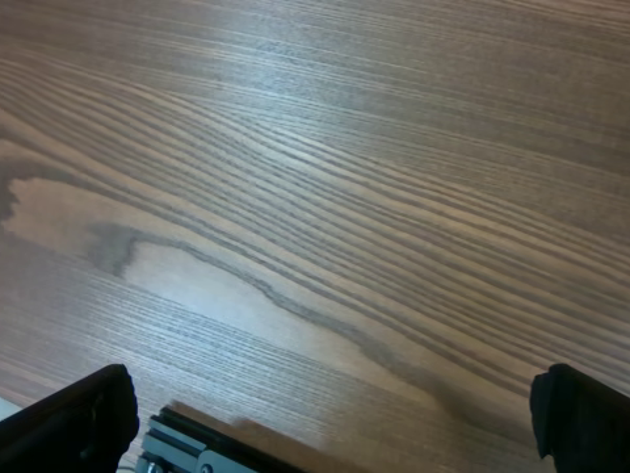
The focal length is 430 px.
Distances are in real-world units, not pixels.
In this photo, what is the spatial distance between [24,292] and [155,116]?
0.619 ft

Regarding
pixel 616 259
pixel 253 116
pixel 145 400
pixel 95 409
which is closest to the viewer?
pixel 95 409

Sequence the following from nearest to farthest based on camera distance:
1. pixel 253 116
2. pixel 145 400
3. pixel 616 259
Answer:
pixel 616 259 < pixel 253 116 < pixel 145 400

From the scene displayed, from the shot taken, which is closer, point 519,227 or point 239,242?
point 519,227

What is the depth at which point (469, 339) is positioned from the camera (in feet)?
0.918

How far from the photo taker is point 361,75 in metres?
0.292

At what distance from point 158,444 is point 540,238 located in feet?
1.011

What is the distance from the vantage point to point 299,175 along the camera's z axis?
0.305 meters

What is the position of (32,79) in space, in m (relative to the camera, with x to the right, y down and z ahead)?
(-0.230, -0.128, 0.359)

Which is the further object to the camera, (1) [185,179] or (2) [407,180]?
(1) [185,179]

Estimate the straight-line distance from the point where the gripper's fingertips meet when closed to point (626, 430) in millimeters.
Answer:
55

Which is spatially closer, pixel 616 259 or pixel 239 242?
pixel 616 259

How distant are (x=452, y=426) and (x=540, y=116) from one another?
0.702ft

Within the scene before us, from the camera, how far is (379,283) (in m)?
0.294

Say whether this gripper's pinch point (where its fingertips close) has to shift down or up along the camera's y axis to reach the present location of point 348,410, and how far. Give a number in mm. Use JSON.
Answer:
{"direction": "down", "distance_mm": 90}

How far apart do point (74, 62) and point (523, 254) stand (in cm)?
36.8

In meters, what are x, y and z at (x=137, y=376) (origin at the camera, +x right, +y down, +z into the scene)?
(-0.141, 0.111, 0.345)

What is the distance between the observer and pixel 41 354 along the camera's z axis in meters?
0.368

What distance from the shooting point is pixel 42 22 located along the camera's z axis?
35.4 centimetres

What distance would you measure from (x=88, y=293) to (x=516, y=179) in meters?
0.335

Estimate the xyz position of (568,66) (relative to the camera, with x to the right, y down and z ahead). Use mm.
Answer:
(161, -108, 258)

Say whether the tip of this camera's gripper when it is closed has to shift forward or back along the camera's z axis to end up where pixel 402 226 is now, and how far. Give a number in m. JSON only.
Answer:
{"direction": "forward", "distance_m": 0.193}

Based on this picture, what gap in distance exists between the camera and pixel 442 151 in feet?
0.917

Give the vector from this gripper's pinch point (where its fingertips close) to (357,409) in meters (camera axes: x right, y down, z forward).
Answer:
(0.026, 0.089, 0.206)

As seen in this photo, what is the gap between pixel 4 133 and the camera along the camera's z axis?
368mm

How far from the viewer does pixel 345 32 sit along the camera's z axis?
293 millimetres

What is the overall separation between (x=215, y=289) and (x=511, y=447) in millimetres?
234
